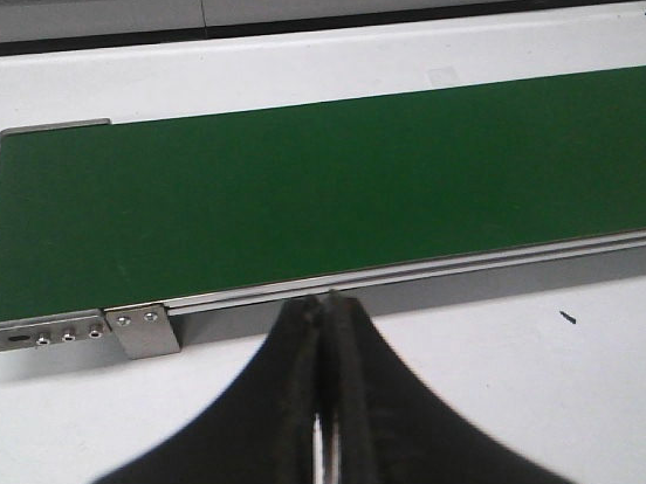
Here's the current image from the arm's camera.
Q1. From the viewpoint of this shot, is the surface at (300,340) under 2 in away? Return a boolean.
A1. false

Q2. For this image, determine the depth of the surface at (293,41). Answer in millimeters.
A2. 584 mm

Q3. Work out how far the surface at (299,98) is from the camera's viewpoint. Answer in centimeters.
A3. 54.0 cm

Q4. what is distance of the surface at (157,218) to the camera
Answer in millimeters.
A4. 376 mm

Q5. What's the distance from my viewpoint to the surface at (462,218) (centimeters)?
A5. 38.3 cm

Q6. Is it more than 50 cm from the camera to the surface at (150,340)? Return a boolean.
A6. false

